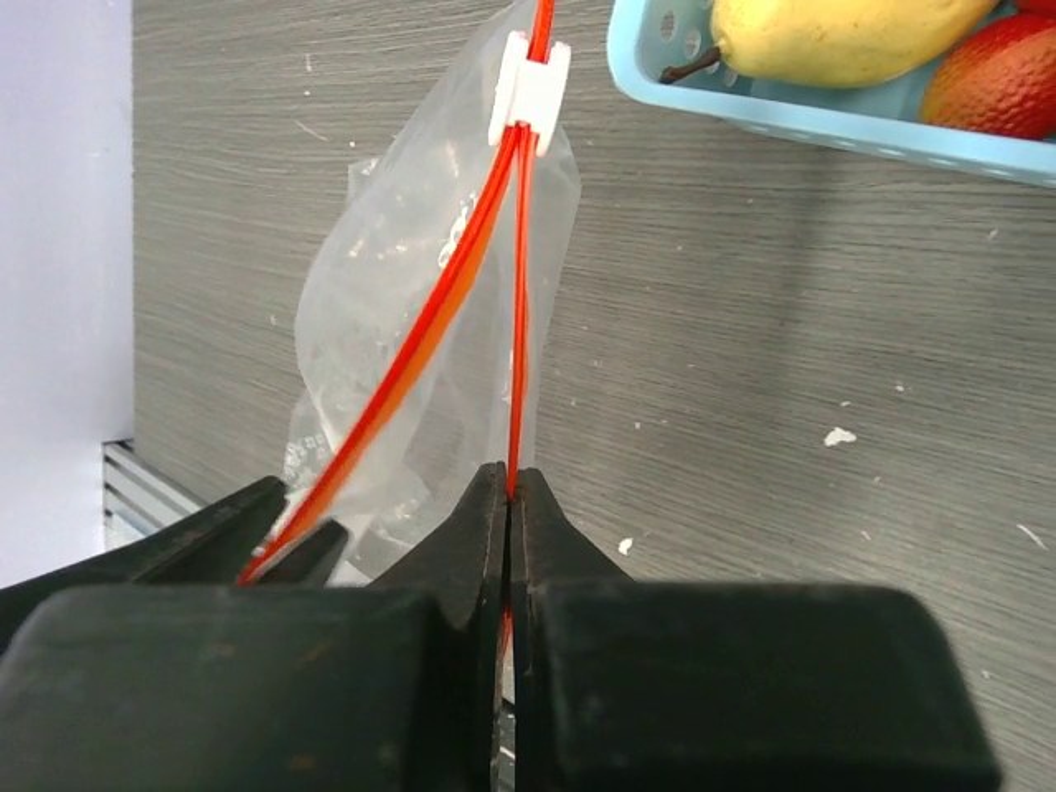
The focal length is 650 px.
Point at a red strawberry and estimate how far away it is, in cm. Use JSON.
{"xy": [995, 83], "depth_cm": 17.1}
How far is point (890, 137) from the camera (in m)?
0.149
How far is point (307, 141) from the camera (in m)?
0.405
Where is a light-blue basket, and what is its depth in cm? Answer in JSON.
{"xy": [654, 33], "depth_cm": 18.7}
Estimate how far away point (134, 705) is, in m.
0.031
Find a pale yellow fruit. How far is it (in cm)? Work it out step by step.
Position in the image: (809, 42)
Edge pixels: (716, 43), (954, 43)
Apparent size = 954 - 716 = 238 px
Real size ≈ 6.3 cm
Distance = focal length × real size / apparent size = 650 × 6.3 / 238 = 17.2 cm
